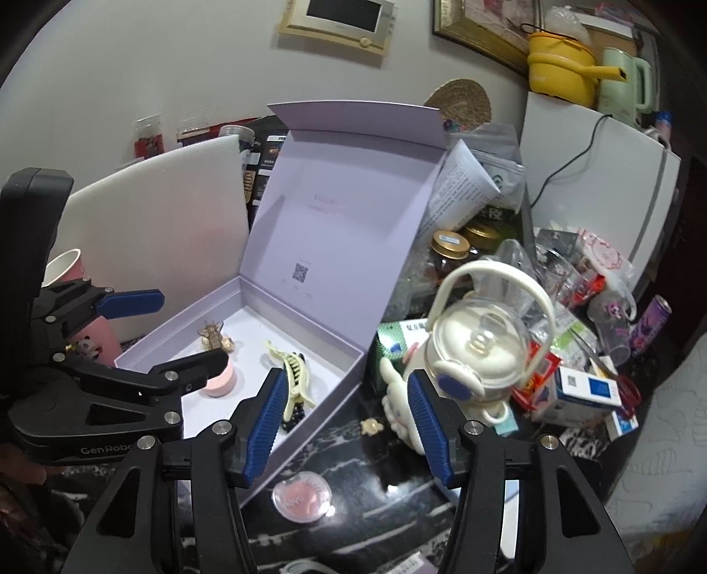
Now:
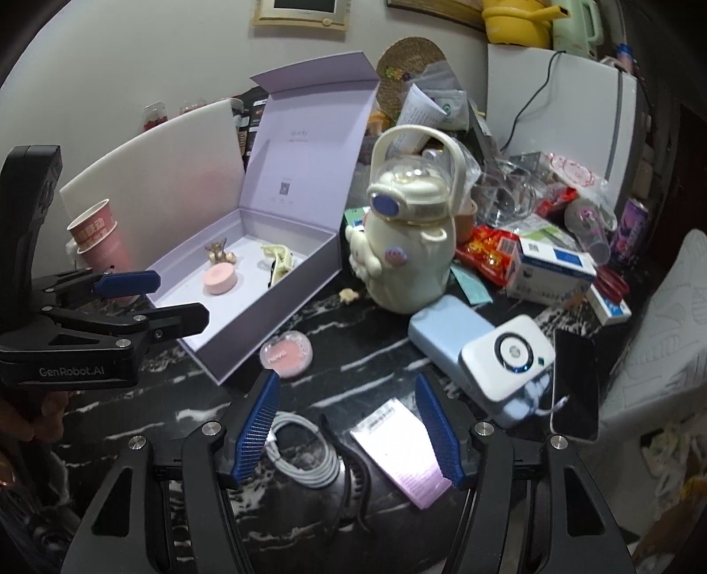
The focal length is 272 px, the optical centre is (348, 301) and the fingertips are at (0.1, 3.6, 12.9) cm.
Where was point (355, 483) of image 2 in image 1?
out of view
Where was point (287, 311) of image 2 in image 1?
[301, 443]
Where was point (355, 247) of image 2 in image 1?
[397, 404]
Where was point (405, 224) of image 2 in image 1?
[469, 404]
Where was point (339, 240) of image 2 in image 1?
[365, 359]
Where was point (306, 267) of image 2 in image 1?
[328, 400]
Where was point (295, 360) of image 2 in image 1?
[312, 506]
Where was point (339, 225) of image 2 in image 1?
[369, 344]
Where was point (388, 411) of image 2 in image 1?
[412, 565]
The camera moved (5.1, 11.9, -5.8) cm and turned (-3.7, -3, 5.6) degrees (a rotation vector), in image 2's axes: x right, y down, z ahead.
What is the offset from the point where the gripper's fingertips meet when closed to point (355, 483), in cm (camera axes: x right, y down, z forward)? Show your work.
Match in image 1: out of view, so can't triangulate
Depth by eye ≈ 18.6 cm
Right of the camera ≈ 0.6 cm
Down from the camera ≈ 14.9 cm
Offset = (right, down, depth) − fingertips = (0.6, 14.9, 18.6) − (0.1, 3.6, 12.9) = (0.5, 11.3, 5.7) cm
Between the fingers? no
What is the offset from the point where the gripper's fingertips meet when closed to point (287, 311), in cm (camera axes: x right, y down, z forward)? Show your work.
Match in image 1: (301, 443)
Lens distortion: too large to triangulate
Depth by eye ≈ 31.6 cm
Right of the camera = (x − centre x) × depth ÷ focal length = (287 − 348) × 31.6 ÷ 272 = -7.1 cm
Down from the camera = (y − centre y) × depth ÷ focal length = (311 − 301) × 31.6 ÷ 272 = 1.2 cm
Offset = (right, down, depth) − fingertips = (-7.1, 1.2, 31.6) − (0.1, 3.6, 12.9) = (-7.2, -2.4, 18.7) cm
Between the fingers? no
